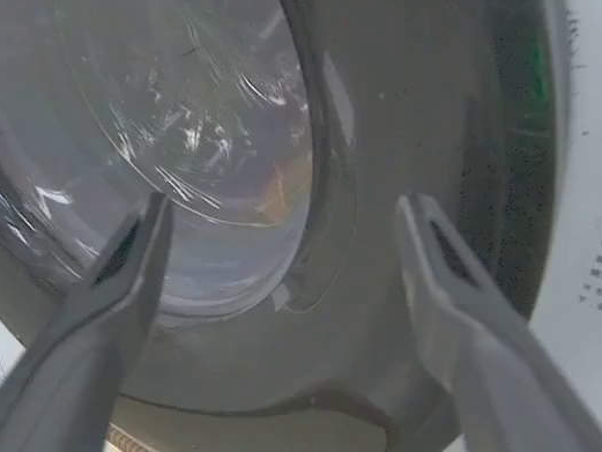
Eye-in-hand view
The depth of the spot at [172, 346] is 34.6 centimetres.
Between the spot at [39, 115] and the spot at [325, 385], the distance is 28.7 centimetres.
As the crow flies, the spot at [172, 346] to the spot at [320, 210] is 16.0 centimetres.
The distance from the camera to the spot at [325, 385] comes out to 27.1 centimetres.
